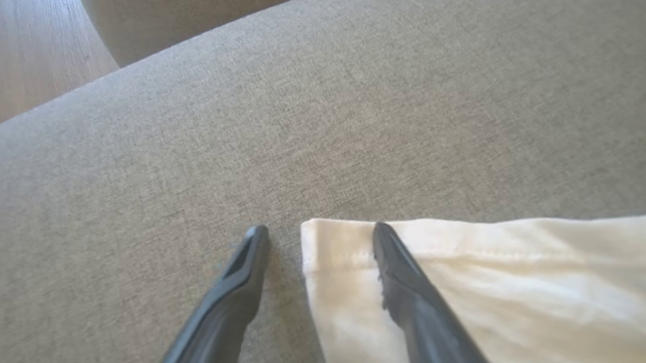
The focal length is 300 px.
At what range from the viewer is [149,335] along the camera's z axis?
10.0cm

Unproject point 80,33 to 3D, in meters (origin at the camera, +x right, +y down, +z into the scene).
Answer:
(-0.540, -0.331, 0.636)

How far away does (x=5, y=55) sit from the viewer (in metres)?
0.631

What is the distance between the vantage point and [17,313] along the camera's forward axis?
0.345 ft

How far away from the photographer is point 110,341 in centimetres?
9.7

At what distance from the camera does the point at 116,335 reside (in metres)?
0.097

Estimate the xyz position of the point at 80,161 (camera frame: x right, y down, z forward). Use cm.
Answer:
(-10.8, -0.9, 12.9)

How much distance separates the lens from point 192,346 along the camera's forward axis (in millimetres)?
64

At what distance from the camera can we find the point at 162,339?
102mm

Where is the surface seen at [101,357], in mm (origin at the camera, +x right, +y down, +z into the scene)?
(-75, 60, 96)

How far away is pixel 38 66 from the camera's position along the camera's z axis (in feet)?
2.033

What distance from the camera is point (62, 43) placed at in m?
0.631
